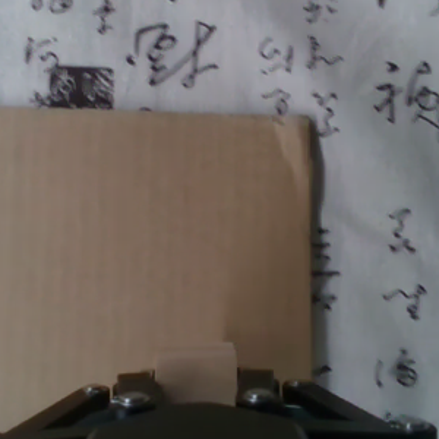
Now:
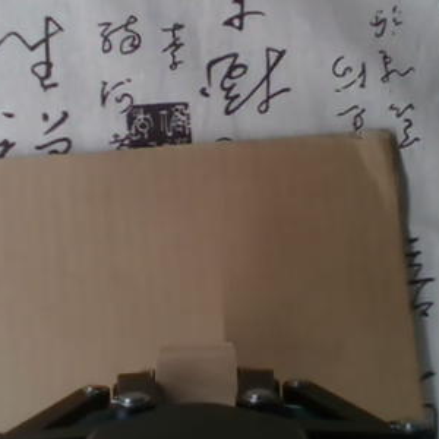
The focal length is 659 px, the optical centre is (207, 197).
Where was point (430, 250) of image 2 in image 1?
[339, 243]
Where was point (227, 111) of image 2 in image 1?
[151, 82]
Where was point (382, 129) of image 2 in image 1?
[303, 116]
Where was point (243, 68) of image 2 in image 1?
[172, 39]
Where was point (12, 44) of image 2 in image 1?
out of view
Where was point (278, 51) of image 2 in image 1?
[208, 27]
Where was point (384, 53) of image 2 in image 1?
[313, 39]
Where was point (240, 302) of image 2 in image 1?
[138, 272]
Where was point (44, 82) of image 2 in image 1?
out of view
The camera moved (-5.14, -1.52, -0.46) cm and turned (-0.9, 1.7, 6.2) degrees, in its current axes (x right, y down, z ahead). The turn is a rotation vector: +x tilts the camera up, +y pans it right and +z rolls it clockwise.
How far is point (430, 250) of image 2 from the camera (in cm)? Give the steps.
Same point in image 1: (339, 243)
Lens distortion: small
Without the rotation = (339, 243) rotated by (0.9, -1.7, -6.2) degrees = (322, 219)
Shift in x = 322 - 430 = -108 px
Pixels from centre = 322 - 207 = 115 px
Depth = (focal length · move right - pixels from centre · move ahead) / shift = (659 · (-5.14) - 115 · (-0.46)) / (-108) = (-3387.26 - (-52.9)) / (-108) = -3334.36 / (-108) = 30.9 cm
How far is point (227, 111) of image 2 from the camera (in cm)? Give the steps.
Same point in image 1: (151, 82)
Lens distortion: small
Without the rotation = (151, 82) rotated by (0.9, -1.7, -6.2) degrees = (118, 79)
Shift in x = 118 - 227 = -109 px
Pixels from centre = 118 - 207 = -89 px
Depth = (focal length · move right - pixels from centre · move ahead) / shift = (659 · (-5.14) - (-89) · (-0.46)) / (-109) = (-3387.26 - 40.94) / (-109) = -3428.2 / (-109) = 31.5 cm
